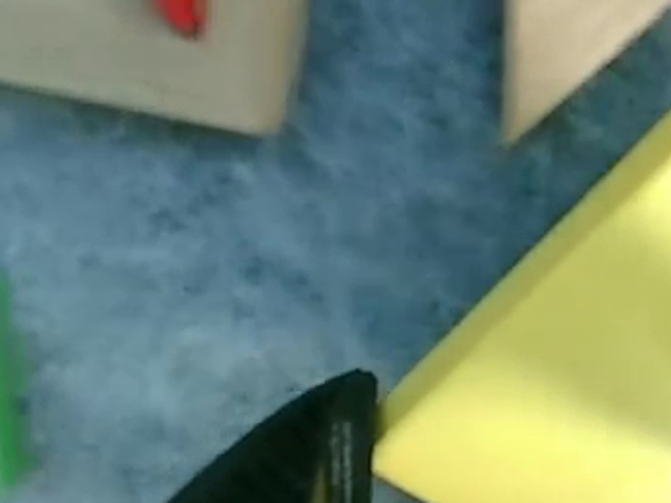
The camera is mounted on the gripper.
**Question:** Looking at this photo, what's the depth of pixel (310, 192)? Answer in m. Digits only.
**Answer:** 0.115

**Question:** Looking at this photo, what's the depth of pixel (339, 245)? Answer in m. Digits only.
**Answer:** 0.119

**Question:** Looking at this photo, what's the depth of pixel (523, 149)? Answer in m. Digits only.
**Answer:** 0.108

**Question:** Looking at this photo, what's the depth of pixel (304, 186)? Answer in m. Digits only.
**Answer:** 0.115

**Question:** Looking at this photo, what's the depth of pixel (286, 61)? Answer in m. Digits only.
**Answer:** 0.097

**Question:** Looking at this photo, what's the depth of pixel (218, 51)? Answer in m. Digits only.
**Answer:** 0.097

